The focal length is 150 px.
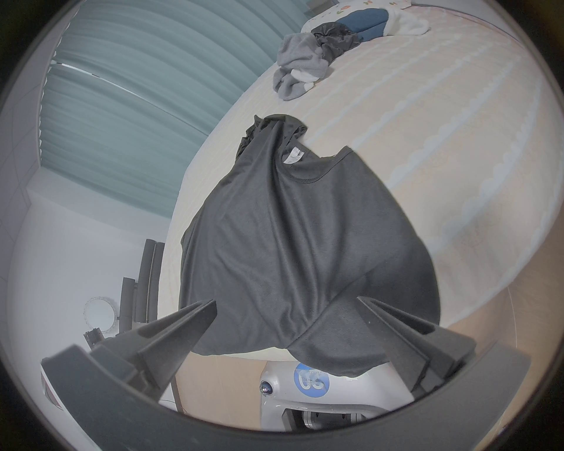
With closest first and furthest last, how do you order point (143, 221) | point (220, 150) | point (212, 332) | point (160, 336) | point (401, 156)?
1. point (160, 336)
2. point (401, 156)
3. point (212, 332)
4. point (220, 150)
5. point (143, 221)

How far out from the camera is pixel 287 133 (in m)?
0.27

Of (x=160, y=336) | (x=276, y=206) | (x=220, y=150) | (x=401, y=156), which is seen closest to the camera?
(x=160, y=336)

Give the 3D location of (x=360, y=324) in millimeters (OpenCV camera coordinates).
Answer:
(74, 92, 117)

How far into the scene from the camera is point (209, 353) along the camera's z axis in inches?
10.25

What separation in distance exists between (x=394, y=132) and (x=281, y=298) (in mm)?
254

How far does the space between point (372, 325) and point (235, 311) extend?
22.6 cm

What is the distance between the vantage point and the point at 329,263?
156 mm

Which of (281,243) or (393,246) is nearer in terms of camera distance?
(393,246)

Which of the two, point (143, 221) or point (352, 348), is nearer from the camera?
point (352, 348)

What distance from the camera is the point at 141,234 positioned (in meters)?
1.81

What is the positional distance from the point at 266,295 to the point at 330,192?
0.16 metres

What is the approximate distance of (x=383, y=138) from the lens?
0.502 feet

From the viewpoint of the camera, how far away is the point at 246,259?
25.0cm

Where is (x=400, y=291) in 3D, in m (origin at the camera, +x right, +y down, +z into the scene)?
(0.101, 0.055, 0.101)

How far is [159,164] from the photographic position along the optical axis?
147.4 centimetres

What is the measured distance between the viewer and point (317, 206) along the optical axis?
18.8 centimetres

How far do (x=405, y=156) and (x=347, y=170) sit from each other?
0.07 metres

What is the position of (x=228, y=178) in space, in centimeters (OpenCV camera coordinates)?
(-14.7, -13.0, 39.7)

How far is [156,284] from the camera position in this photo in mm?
1638

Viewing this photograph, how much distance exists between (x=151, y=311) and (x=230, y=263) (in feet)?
7.21

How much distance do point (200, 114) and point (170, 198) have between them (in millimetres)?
1341

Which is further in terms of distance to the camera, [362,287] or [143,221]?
[143,221]
